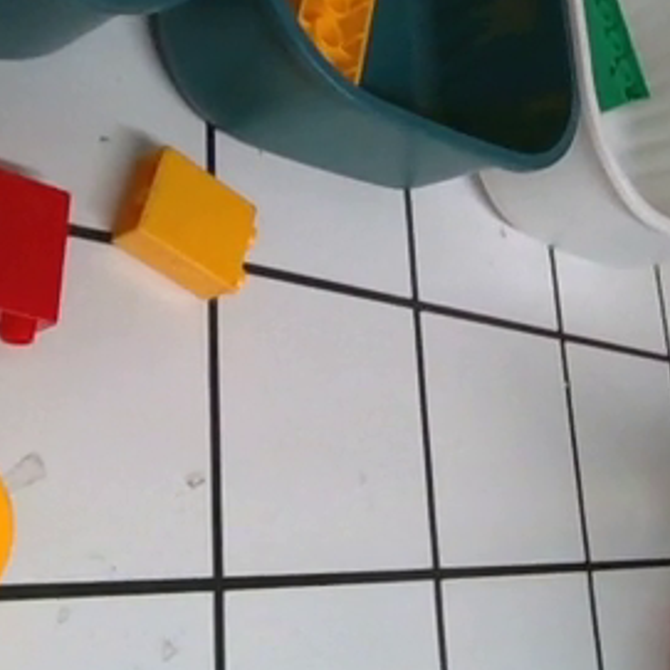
> The camera is staying still. Which way should the red brick near (1, 245) move so it's centred from side to side in the photo?
A. right
B. left
A
> Moving the red brick near (1, 245) horizontally to reach the orange brick near (191, 218): right or left?
A. right
B. left
A
> Looking at this image, is the orange brick near (191, 218) narrow enough for a gripper whose fingers open to 33 millimetres?
A. No
B. Yes
A
